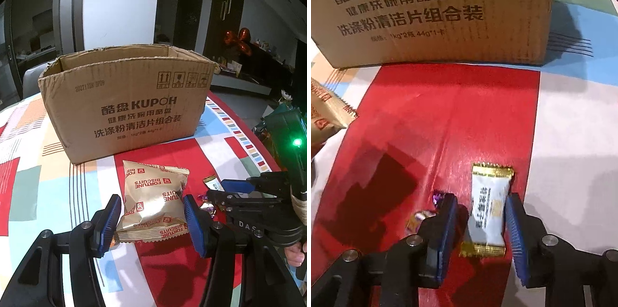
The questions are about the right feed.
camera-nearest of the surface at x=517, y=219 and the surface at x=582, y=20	The surface at x=517, y=219
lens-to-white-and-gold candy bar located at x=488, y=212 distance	4.8 inches
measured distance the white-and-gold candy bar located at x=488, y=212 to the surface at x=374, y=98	5.6 inches
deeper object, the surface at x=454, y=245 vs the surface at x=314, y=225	The surface at x=314, y=225
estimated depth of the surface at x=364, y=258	2.9 inches
